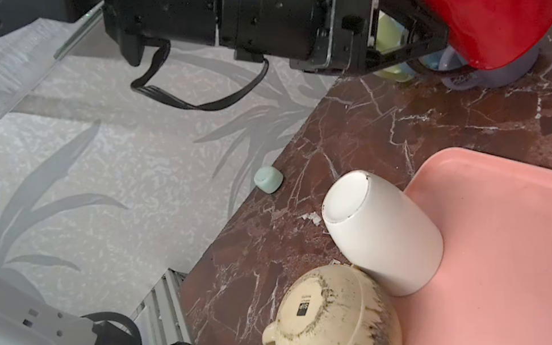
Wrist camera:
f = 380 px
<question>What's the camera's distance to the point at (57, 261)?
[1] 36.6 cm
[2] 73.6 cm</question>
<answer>2</answer>
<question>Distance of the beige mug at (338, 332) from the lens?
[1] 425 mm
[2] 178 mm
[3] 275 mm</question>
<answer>3</answer>
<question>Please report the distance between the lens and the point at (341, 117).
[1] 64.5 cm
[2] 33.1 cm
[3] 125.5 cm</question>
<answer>1</answer>
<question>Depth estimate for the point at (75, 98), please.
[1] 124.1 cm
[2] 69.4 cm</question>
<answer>2</answer>
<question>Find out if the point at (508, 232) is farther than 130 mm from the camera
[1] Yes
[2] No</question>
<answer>1</answer>
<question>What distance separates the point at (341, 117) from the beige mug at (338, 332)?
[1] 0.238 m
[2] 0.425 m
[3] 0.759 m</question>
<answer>2</answer>
